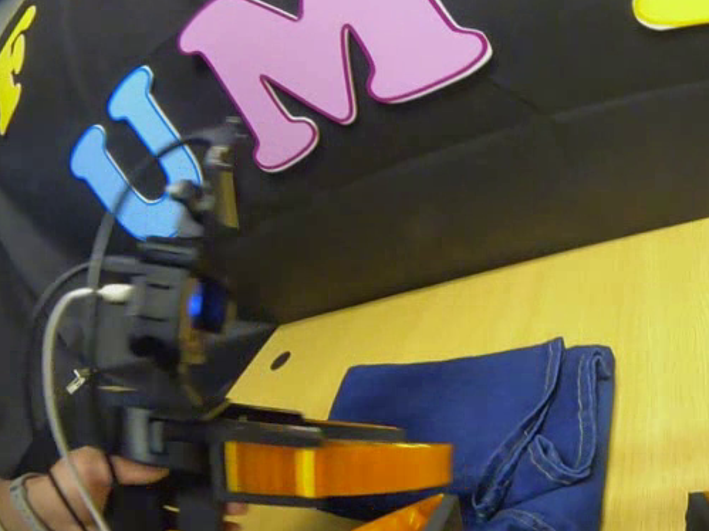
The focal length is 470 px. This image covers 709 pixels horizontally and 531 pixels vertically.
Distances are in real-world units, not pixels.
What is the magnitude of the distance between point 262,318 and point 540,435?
78.2cm

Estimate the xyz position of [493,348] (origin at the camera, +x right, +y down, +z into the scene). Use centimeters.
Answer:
(16.3, 11.2, 51.2)

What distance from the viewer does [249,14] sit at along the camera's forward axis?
51.8 centimetres

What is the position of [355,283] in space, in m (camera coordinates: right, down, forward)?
(0.002, 0.034, 0.801)

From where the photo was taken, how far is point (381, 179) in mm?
627

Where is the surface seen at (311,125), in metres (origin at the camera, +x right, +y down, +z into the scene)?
(-0.073, -0.211, 0.602)

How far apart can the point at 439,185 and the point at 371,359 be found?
0.306 metres

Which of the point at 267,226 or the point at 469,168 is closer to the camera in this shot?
the point at 469,168

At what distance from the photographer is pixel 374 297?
2.691 ft

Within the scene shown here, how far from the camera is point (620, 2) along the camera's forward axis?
1.113ft

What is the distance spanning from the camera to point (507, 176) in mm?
546

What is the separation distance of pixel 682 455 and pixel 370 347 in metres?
0.517

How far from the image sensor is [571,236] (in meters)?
0.568

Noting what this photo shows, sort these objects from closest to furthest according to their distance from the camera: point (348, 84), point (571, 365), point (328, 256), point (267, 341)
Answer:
1. point (571, 365)
2. point (348, 84)
3. point (328, 256)
4. point (267, 341)

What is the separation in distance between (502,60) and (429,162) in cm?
18.1

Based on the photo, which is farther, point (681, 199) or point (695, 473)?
point (681, 199)

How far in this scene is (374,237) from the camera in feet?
2.313

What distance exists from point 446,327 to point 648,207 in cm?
33.1

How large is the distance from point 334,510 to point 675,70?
0.652 m

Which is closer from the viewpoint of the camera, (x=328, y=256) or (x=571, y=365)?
(x=571, y=365)

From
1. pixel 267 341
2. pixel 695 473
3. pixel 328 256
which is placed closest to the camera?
pixel 695 473

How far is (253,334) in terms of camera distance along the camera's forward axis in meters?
1.093

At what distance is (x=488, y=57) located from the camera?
1.466 feet
